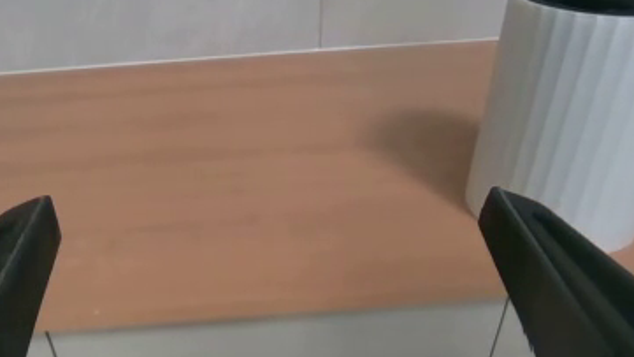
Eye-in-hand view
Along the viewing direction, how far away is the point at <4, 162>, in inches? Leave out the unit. 24.9
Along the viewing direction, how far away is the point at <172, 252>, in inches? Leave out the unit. 19.6
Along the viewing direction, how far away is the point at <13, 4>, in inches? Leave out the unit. 33.4
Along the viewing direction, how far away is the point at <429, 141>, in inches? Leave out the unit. 27.8
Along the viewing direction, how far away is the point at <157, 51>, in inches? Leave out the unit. 36.9
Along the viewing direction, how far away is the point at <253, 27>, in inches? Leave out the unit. 37.6
